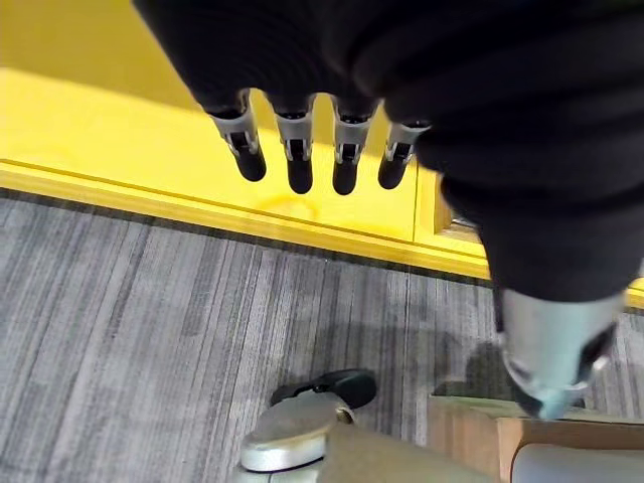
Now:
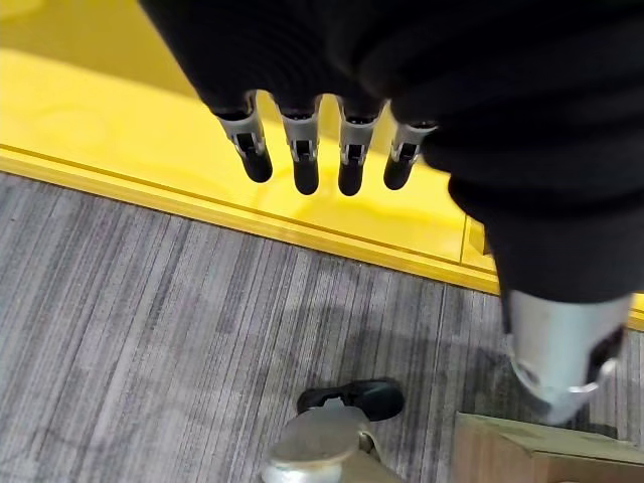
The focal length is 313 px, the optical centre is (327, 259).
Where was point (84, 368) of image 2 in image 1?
[41, 383]
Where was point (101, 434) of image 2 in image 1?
[62, 450]
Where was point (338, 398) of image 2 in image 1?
[310, 390]
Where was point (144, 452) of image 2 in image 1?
[109, 466]
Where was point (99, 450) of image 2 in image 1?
[61, 467]
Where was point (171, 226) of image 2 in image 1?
[130, 232]
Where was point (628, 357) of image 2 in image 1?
hidden
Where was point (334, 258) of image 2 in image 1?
[300, 251]
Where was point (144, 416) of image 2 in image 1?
[108, 428]
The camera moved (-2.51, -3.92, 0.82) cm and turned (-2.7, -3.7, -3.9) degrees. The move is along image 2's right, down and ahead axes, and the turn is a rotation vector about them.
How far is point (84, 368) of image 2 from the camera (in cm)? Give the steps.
Same point in image 1: (41, 383)
Lens distortion: small
Without the rotation = (41, 383) rotated by (2.7, 3.7, 3.9) degrees = (73, 343)
Shift in y = 343 - 368 = -25 px
Pixels from centre = 343 - 259 = 84 px
Depth = (focal length × move down - pixels from centre × move ahead) / shift = (313 × (-3.92) - 84 × 0.82) / (-25) = (-1226.96 - 68.88) / (-25) = -1295.84 / (-25) = 51.8 cm
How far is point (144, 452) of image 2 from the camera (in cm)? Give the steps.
Same point in image 1: (109, 466)
Lens distortion: small
Without the rotation = (109, 466) rotated by (2.7, 3.7, 3.9) degrees = (131, 424)
Shift in y = 424 - 452 = -28 px
Pixels from centre = 424 - 259 = 165 px
Depth = (focal length × move down - pixels from centre × move ahead) / shift = (313 × (-3.92) - 165 × 0.82) / (-28) = (-1226.96 - 135.3) / (-28) = -1362.26 / (-28) = 48.7 cm
